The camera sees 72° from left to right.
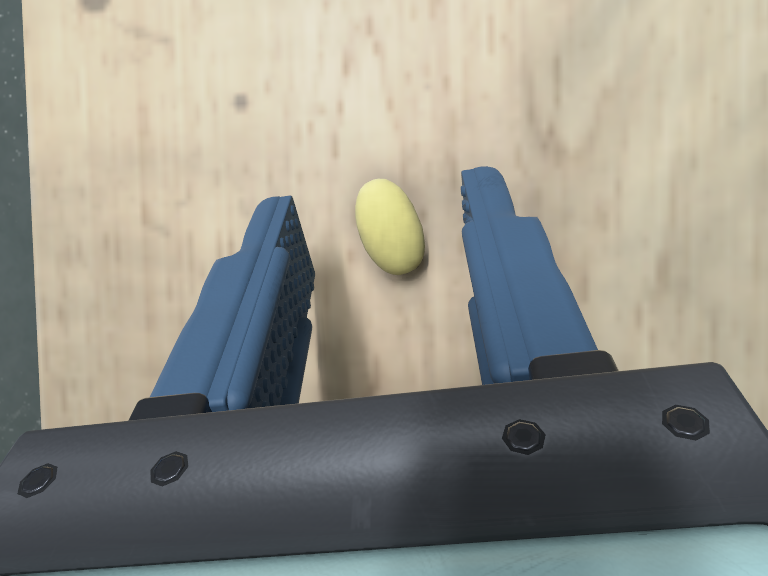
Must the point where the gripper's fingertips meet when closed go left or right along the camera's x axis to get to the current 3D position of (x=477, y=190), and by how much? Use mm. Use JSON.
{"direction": "right", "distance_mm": 23}

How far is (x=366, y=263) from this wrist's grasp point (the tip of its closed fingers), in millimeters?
38

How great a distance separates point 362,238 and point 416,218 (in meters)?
0.02

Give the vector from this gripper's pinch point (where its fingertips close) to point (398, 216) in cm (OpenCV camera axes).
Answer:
(0.5, -0.5, 1.6)

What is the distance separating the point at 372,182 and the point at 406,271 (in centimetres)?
3.1

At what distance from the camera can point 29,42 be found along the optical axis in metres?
0.20

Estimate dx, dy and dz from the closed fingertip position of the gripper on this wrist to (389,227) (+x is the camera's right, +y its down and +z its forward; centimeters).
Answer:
(0.2, -0.1, 1.5)

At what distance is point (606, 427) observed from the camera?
0.06 m

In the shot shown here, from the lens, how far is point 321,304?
19.2cm

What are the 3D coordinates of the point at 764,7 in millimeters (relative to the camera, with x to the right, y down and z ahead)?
(125, -92, 172)

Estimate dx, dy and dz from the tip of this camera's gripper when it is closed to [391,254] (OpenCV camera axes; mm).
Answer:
(3, 7, 17)

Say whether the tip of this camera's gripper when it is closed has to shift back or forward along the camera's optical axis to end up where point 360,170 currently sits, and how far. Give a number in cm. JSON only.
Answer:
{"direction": "forward", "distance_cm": 3.6}

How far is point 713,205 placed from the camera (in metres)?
0.18

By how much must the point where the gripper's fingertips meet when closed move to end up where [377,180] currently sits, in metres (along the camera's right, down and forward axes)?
(-0.002, -0.017, 0.021)

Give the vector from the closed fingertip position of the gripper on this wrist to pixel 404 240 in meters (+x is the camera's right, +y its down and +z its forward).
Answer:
(0.007, 0.003, 0.016)

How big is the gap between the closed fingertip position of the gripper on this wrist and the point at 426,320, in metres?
0.05

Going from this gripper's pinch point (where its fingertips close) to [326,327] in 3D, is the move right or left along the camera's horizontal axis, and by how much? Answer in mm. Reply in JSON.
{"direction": "left", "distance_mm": 21}

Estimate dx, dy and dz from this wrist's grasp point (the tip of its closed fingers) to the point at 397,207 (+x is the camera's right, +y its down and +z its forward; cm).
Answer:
(0.5, -0.8, 1.6)

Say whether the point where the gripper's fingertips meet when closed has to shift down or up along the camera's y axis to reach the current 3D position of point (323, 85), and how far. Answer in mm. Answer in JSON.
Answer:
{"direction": "up", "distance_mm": 54}
